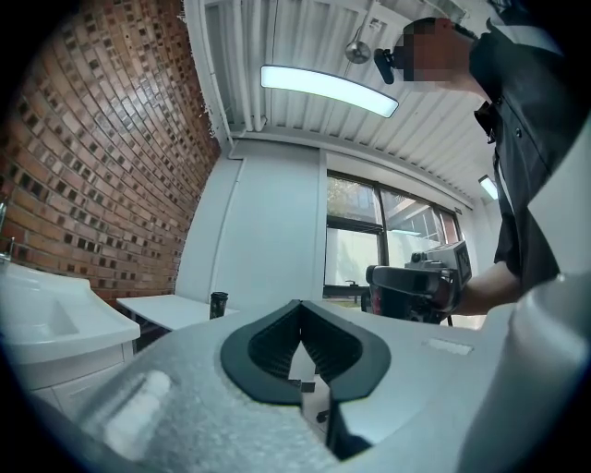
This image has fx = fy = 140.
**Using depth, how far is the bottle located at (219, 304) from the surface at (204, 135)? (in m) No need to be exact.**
Straight line: 1.5 m.

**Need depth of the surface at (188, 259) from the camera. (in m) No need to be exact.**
Somewhere near 1.1 m.

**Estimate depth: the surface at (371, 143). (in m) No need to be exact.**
1.7 m.

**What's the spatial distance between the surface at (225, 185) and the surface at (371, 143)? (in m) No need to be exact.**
I'd say 2.0 m.

